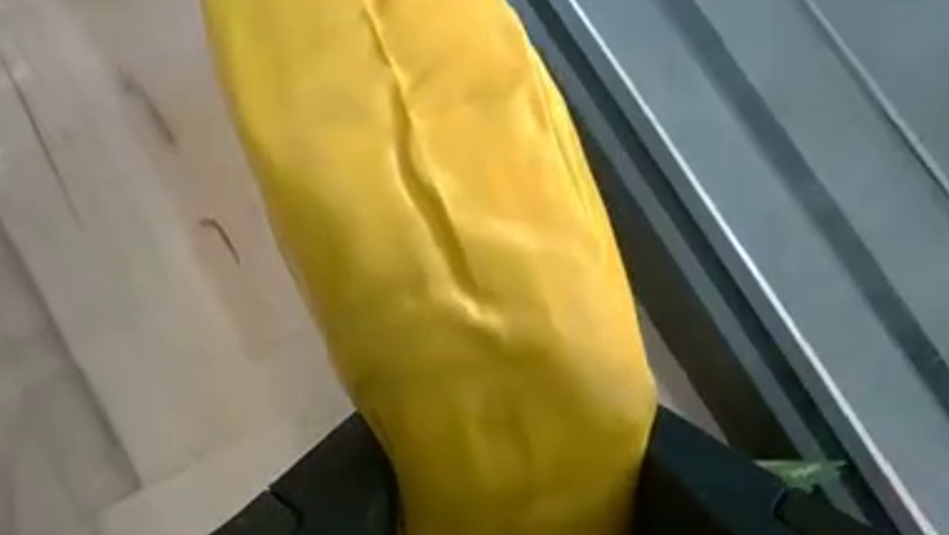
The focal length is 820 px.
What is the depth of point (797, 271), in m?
1.397
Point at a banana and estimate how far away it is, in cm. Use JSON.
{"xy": [425, 276], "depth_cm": 8.0}
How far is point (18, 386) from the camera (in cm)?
15.7
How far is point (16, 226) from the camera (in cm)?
16.8
